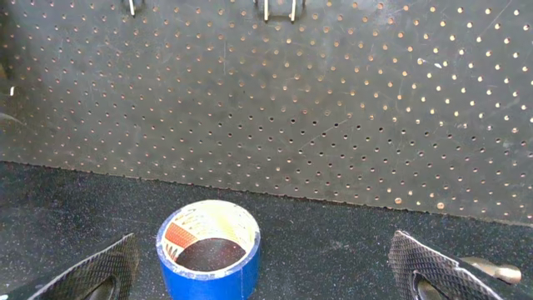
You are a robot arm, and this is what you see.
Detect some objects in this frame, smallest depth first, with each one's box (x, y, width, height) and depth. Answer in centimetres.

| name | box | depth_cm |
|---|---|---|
| blue tape roll | [157, 200, 104, 100] | 28.0 |
| black pegboard | [0, 0, 533, 223] | 30.5 |

